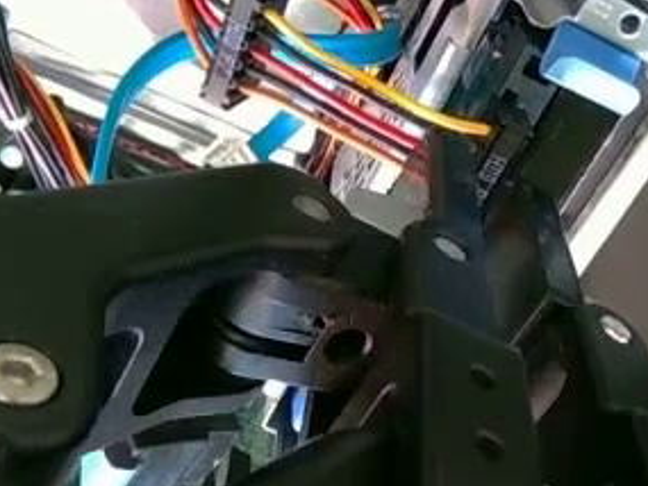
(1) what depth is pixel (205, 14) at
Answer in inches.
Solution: I'd estimate 6.4 inches.
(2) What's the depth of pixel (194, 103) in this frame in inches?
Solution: 12.8 inches or so.
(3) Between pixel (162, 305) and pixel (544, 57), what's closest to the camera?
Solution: Pixel (162, 305) sits closer.
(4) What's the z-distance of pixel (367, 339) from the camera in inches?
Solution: Estimated at 4.5 inches.
